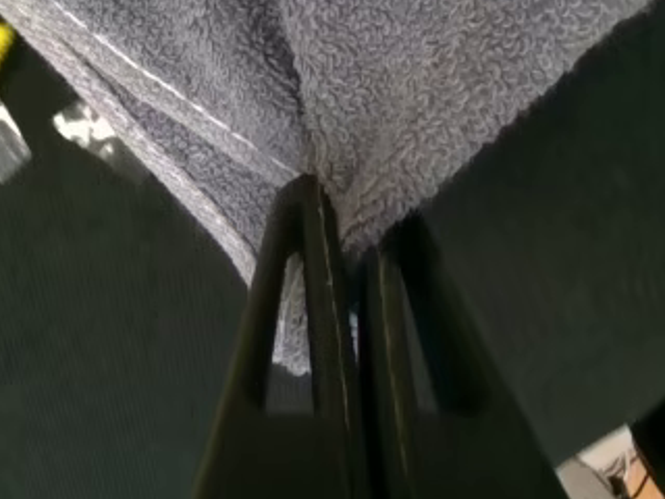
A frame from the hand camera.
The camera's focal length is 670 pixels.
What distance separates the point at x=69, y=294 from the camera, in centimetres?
I'd say 19.2 centimetres.
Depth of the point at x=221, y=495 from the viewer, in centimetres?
It's 6.9 centimetres away.
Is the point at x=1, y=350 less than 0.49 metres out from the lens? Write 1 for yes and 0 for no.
1
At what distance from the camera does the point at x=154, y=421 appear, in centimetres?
It's roughly 21.6 centimetres from the lens.
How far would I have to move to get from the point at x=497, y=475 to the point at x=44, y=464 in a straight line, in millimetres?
~201 millimetres
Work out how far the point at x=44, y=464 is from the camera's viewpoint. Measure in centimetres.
It's 22.7 centimetres away.
